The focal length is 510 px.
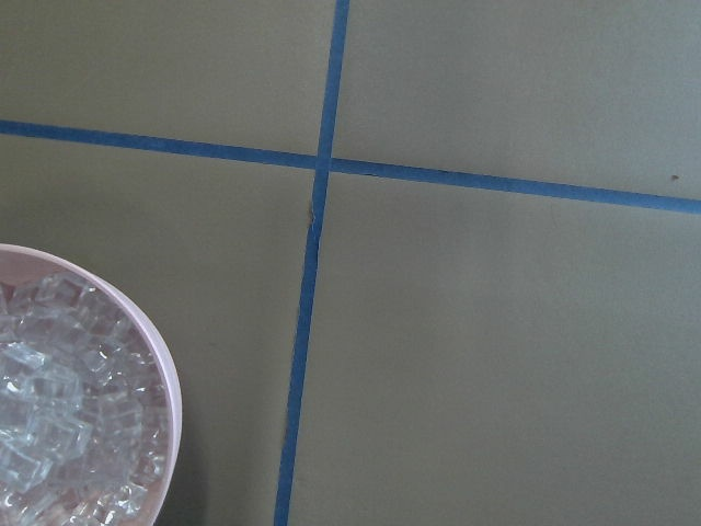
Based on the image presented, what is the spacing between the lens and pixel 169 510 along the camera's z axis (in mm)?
356

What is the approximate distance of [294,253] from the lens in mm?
367

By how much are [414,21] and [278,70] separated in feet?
0.35

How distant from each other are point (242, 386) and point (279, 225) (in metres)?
0.12

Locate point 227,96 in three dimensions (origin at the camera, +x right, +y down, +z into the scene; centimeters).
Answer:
(-9.1, -12.0, 37.1)

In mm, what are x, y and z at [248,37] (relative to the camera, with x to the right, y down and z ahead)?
(-76, -165, 373)

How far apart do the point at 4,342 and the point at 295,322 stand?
179 mm

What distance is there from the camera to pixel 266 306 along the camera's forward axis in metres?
0.36

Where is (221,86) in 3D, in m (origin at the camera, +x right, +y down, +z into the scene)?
(-0.095, -0.129, 0.371)

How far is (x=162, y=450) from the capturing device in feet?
1.00

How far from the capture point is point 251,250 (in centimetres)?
36.6

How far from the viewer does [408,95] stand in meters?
0.37

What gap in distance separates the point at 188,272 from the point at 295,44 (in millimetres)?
184

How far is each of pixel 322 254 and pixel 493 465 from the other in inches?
7.67

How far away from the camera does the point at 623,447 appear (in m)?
0.37

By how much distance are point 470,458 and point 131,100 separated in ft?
1.17

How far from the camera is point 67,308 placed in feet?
1.00

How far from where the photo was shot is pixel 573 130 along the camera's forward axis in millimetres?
375
